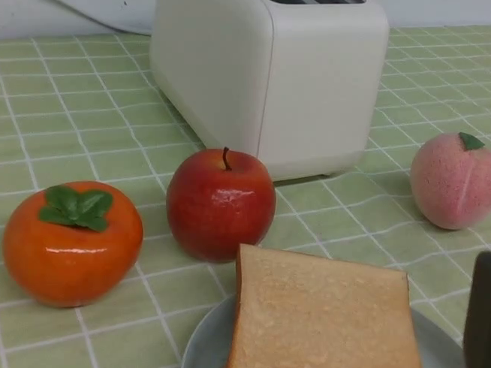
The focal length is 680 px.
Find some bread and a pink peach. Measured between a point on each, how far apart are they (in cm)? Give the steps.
Bread: pixel (324, 335), depth ≈ 39.3 cm
Pink peach: pixel (457, 168), depth ≈ 54.1 cm
Gap in the image plane ≈ 14.8 cm
Depth gap = 54.1 − 39.3 = 14.8 cm
Straight-line distance = √(gap in the image plane² + depth gap²) = √(14.8² + 14.8²) = 20.9 cm
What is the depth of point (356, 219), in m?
0.564
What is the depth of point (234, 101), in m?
0.525
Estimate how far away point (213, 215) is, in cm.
44.8
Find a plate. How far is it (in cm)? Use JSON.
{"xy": [207, 348], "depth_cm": 40.1}
